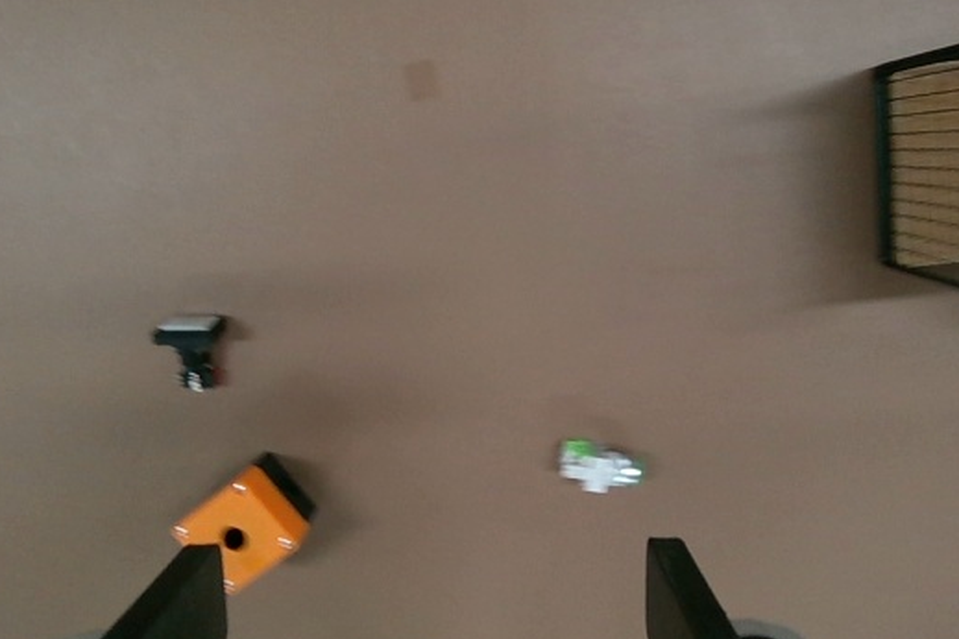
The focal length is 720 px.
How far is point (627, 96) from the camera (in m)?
0.556
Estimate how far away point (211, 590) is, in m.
0.147
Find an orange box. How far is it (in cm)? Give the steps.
Location: (259, 518)
Opposite edges: (221, 490), (279, 562)
Span in pixels = sqrt((279 - 221)^2 + (562 - 490)^2) = 92 px
True span ≈ 7.5 cm
Depth = focal length * true span / span in pixels = 720 * 7.5 / 92 = 58.7 cm
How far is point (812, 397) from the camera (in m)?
0.593
